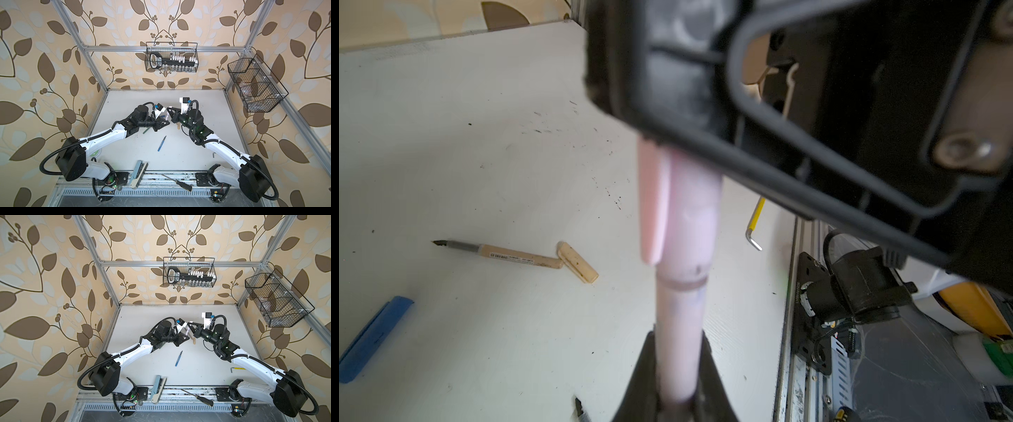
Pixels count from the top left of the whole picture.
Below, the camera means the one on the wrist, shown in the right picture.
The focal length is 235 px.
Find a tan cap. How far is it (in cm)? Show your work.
Pixel: (578, 262)
Edges: (557, 244), (594, 281)
Apparent span = sqrt((594 - 557)^2 + (281 - 244)^2) = 52 px
Actual span: about 6.1 cm
Distance = focal length * actual span / apparent span = 235 * 6.1 / 52 = 27.6 cm
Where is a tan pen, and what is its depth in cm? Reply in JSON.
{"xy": [503, 254], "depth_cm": 25.5}
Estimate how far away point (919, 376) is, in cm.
45.0
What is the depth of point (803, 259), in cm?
47.0
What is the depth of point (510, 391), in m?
0.211
